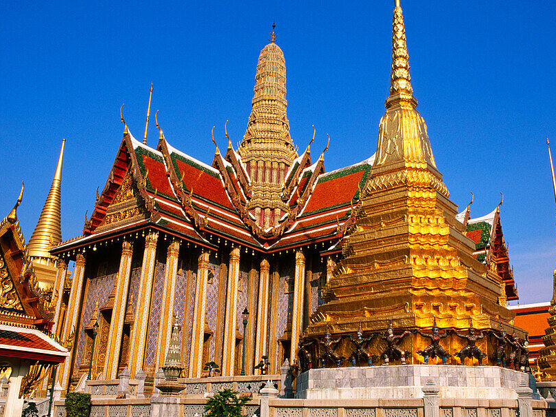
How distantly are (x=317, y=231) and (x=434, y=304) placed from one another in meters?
12.0

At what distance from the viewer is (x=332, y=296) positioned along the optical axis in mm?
14087

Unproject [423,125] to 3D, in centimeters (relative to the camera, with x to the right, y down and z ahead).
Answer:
(396, -227, 1609)

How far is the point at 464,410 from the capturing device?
849 centimetres

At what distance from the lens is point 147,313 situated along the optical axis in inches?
821

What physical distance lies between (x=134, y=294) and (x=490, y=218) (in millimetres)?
15160

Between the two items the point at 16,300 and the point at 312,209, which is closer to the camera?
the point at 16,300

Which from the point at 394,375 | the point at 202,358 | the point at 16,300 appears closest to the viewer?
the point at 16,300

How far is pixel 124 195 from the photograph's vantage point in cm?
2431

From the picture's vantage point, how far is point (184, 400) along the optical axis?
42.3 ft

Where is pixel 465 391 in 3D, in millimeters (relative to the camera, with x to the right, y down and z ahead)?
(3530, 3454, 11045)

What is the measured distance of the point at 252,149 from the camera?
3051 cm

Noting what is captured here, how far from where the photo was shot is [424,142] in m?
15.7

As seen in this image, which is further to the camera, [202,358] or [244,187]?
[244,187]

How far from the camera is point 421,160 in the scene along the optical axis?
14.9 m

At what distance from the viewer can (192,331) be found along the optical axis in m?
22.2

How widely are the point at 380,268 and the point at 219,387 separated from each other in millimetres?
5935

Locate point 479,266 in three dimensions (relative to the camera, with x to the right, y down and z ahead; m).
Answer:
(4.95, 1.42, 14.42)

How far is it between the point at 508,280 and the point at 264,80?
16.8 m

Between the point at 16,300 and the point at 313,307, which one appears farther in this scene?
the point at 313,307

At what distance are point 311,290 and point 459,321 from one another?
12339 mm

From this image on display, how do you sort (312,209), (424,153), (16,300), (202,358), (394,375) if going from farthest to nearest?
1. (312,209)
2. (202,358)
3. (424,153)
4. (394,375)
5. (16,300)

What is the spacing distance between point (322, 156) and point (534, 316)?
1741cm
